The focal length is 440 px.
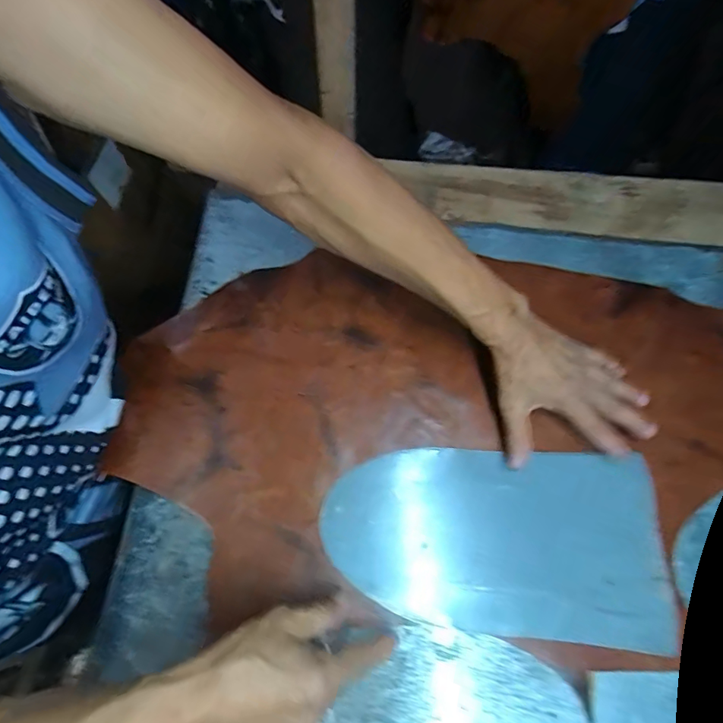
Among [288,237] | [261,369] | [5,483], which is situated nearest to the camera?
[5,483]

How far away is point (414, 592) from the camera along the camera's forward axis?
1.261 ft

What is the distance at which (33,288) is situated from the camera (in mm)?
210

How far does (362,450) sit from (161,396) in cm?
19.9

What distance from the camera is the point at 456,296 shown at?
35.9 cm

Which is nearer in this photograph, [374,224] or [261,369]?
[374,224]

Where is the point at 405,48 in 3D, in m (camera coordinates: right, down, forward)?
(0.131, -0.922, 1.305)

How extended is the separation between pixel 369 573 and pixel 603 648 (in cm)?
20.5

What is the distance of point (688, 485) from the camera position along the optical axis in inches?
16.79

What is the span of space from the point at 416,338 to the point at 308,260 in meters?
0.146

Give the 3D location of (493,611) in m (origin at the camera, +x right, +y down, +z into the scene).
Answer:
(0.114, 0.216, 0.382)

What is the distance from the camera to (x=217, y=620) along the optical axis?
37.4 cm

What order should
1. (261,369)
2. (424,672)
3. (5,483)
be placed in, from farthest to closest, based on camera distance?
1. (261,369)
2. (424,672)
3. (5,483)

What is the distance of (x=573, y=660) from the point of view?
1.217 feet

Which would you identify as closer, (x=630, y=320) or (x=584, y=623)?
(x=584, y=623)

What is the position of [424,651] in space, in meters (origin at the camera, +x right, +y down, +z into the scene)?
(0.054, 0.245, 0.373)

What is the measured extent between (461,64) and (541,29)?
0.777 feet

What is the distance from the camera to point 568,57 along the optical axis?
3.560 feet

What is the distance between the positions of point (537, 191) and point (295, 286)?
31.7 cm

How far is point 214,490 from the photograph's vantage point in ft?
1.319

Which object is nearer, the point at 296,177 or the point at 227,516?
the point at 296,177

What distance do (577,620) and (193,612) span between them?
329 mm

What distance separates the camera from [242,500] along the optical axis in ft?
1.322
